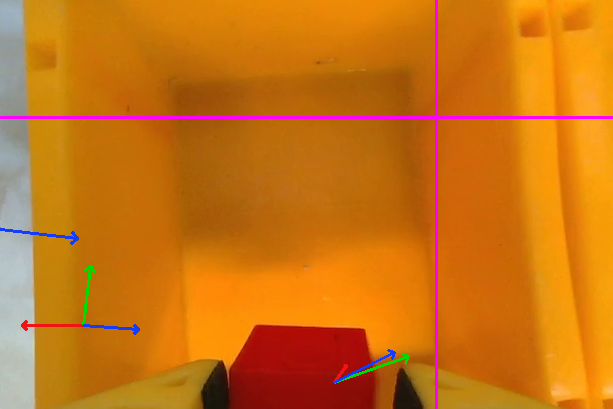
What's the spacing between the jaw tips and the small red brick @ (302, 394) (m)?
0.007 m
